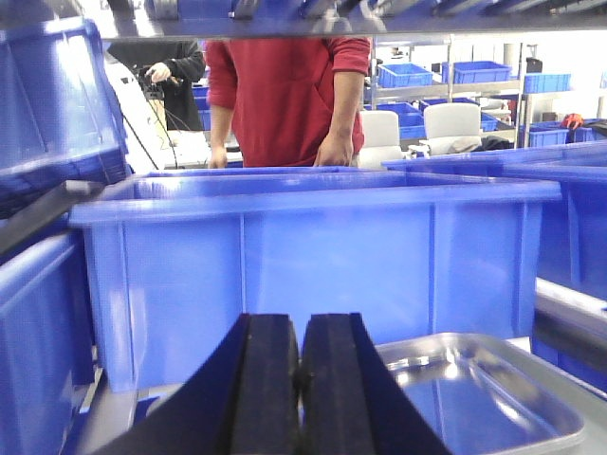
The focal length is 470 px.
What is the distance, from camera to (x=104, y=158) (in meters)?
0.62

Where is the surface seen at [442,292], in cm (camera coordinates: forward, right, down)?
(50.5, 16.1, 9.3)

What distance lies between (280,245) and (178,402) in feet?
1.21

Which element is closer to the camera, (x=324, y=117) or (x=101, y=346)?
(x=101, y=346)

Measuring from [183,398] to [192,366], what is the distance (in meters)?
0.39

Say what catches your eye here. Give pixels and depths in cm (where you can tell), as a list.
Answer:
- deep blue bin (323, 266): 46.8 cm
- silver tray (484, 388)

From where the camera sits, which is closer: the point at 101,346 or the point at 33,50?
the point at 101,346

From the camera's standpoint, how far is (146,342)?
1.426 feet

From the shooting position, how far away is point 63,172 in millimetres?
587

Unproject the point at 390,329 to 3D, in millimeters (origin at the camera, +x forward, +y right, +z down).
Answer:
(495, 103, 130)

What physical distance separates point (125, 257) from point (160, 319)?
0.223ft

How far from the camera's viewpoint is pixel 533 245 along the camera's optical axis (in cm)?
52.8

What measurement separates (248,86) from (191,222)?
0.99 m

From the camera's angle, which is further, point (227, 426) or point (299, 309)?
point (299, 309)

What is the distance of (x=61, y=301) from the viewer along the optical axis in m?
0.40

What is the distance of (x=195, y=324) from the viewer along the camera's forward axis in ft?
1.45

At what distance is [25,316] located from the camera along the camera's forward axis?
1.088 ft

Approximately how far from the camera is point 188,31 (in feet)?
2.82
